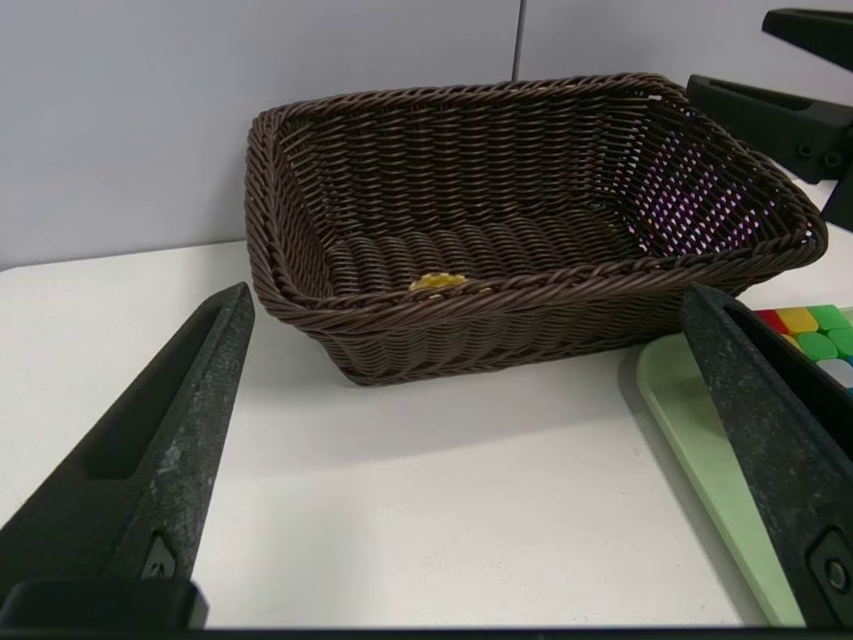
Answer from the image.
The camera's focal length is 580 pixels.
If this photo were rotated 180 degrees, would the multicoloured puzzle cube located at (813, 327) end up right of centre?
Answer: no
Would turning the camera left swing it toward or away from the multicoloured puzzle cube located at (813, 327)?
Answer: away from
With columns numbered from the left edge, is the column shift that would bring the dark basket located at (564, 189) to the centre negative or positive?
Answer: negative
